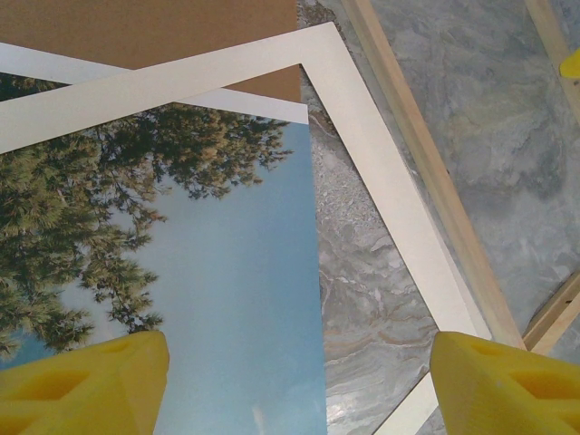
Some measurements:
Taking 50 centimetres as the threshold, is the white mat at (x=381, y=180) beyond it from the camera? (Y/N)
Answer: N.
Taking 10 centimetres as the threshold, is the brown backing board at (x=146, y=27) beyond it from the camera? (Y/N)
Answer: Y.
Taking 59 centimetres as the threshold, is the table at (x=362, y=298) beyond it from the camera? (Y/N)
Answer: N.
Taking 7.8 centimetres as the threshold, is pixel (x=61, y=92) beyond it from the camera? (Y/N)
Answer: Y.
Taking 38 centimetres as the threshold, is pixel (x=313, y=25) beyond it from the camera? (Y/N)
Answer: N.
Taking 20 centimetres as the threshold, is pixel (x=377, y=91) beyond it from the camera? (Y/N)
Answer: Y.
